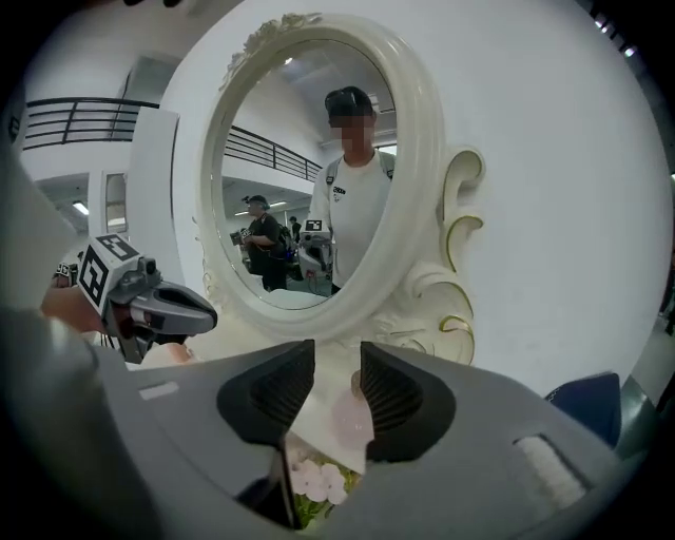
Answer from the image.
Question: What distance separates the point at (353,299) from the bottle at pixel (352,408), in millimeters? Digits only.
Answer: 181

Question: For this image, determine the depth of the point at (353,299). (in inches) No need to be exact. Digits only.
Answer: 8

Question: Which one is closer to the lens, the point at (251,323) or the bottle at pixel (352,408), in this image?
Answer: bottle at pixel (352,408)

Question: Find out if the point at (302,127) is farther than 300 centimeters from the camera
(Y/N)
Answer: Y

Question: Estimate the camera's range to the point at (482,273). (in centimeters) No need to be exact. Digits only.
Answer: 13

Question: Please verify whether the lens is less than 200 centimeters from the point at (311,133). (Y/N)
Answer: N

